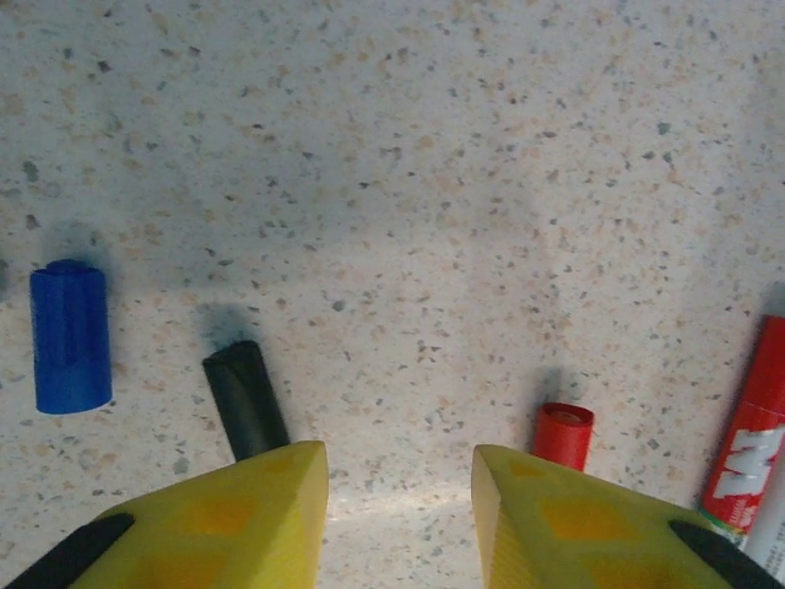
(1) Would the fingertips move past the red cap seen at (562, 435) with the gripper advancing 6 cm? Answer yes or no.
Solution: Yes.
(2) State whether the red cap seen at (562, 435) lies to the right or left of the blue cap seen at (69, 288) as seen in the image.
Solution: Right.
(3) in the picture, is the blue cap seen at (69, 288) down or up relative to the red cap seen at (562, 435)?
Solution: Up.
(4) Will moving the gripper forward by 5 cm undershoot the blue cap seen at (69, 288) at the fingertips? Answer yes or no.
Solution: No.
